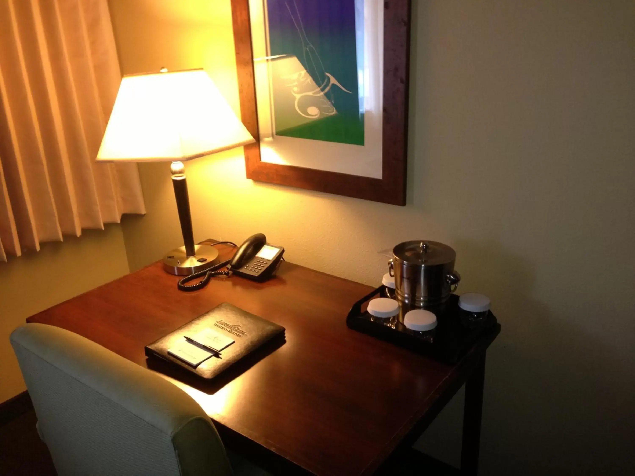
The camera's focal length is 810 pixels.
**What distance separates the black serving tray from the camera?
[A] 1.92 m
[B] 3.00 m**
[A] 1.92 m

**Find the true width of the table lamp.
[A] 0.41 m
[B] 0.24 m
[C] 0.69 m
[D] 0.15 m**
[A] 0.41 m

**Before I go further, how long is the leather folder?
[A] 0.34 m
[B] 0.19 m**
[A] 0.34 m

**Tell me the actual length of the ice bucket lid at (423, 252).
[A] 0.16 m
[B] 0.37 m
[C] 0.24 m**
[A] 0.16 m

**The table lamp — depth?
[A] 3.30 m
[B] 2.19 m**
[B] 2.19 m

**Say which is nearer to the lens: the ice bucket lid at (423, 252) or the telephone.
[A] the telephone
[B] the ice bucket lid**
[B] the ice bucket lid

